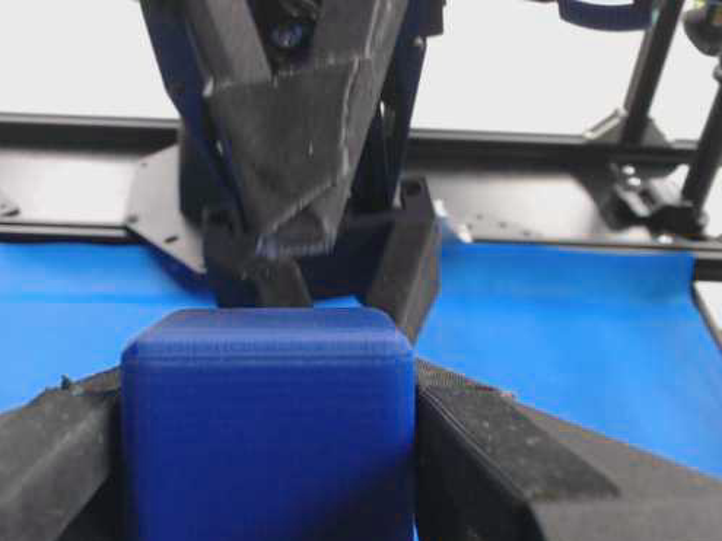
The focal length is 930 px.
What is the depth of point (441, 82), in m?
0.856
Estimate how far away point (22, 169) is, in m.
0.758
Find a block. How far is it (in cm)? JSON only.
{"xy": [267, 468], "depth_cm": 14.7}
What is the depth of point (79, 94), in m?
0.874
